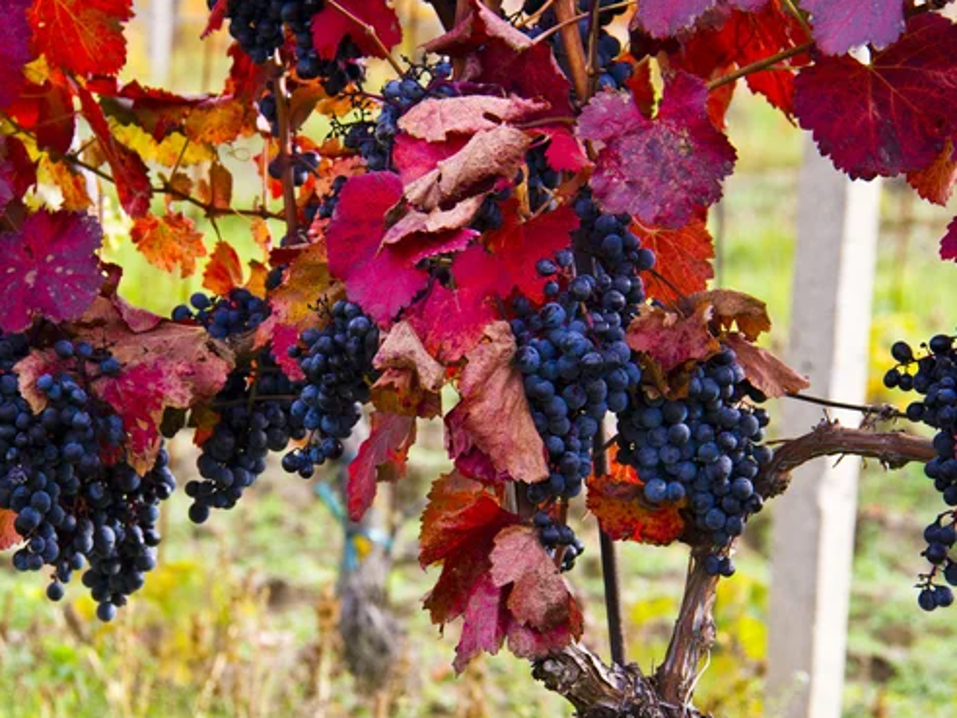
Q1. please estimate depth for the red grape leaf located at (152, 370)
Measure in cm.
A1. 119.2

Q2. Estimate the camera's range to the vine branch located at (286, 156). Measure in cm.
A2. 134.5

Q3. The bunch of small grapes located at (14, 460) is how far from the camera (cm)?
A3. 118.0

